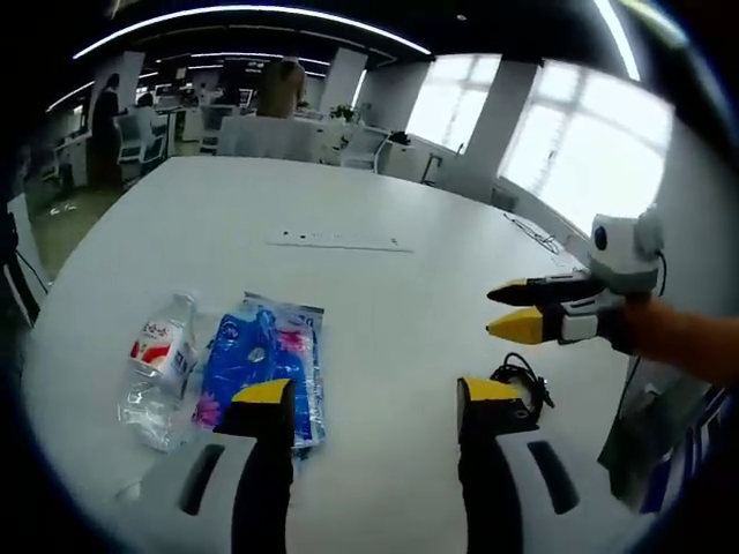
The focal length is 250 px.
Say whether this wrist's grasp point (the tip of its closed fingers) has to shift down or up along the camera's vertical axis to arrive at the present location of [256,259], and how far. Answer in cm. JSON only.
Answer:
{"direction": "up", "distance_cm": 7.4}

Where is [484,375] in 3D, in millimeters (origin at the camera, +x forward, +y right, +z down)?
(298, 152, 143)

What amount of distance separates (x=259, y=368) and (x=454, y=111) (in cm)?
402.8

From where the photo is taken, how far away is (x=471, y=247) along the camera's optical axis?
2.176ft

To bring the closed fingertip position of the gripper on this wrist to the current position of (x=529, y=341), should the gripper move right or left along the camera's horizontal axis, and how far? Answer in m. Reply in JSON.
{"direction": "right", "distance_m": 0.128}

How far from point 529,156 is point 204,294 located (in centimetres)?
296.0

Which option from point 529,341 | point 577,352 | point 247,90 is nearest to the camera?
point 529,341

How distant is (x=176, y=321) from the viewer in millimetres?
166

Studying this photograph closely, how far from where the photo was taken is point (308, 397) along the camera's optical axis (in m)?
0.193

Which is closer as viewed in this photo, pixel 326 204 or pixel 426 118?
pixel 326 204

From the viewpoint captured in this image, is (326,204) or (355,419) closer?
(355,419)

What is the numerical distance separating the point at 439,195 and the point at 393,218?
0.536 meters

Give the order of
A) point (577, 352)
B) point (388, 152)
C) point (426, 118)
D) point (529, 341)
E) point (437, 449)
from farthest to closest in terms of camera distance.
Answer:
1. point (426, 118)
2. point (388, 152)
3. point (577, 352)
4. point (437, 449)
5. point (529, 341)

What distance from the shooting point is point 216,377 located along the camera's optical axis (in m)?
0.164

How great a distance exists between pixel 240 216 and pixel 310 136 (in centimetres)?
71.1

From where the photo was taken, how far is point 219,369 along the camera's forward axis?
172mm

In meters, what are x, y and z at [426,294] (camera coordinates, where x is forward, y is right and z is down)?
(0.410, 0.086, 0.036)

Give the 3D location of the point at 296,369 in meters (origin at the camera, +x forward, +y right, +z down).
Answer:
(0.209, -0.076, 0.091)

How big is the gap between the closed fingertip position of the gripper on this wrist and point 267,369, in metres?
0.114

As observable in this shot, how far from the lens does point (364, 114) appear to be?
525.7cm

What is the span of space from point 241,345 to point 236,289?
0.115 metres

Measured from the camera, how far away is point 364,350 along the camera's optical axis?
0.281 m

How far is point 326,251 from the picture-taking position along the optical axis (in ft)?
1.383

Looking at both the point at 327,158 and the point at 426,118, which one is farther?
the point at 426,118

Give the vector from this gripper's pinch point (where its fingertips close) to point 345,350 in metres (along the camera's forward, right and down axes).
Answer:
(0.149, -0.033, 0.039)

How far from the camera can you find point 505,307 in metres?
0.459

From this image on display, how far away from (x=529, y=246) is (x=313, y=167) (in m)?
0.991
